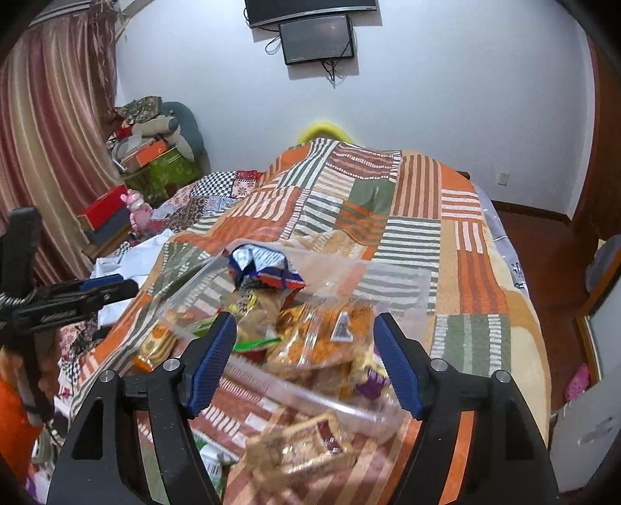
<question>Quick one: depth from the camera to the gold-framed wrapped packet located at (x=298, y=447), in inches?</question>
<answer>5.0 in.</answer>
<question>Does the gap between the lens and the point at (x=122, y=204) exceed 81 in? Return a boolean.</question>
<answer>False</answer>
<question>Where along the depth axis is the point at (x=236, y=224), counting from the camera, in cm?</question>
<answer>52.0 cm.</answer>
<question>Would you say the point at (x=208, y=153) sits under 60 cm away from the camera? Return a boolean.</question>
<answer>False</answer>
